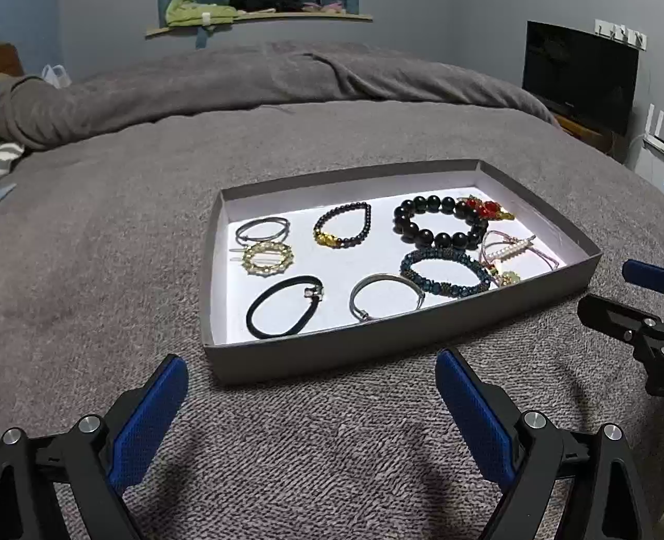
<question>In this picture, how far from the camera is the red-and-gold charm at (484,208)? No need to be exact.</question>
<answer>29 cm.</answer>
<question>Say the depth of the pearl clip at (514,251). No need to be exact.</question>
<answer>24 cm.</answer>
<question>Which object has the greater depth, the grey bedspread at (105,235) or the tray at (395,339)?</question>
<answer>The grey bedspread.</answer>
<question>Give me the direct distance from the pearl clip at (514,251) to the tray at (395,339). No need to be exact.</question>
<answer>16 cm.</answer>
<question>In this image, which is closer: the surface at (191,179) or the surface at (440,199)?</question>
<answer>The surface at (440,199).</answer>
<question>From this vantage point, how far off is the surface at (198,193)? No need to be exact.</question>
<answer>34 cm.</answer>
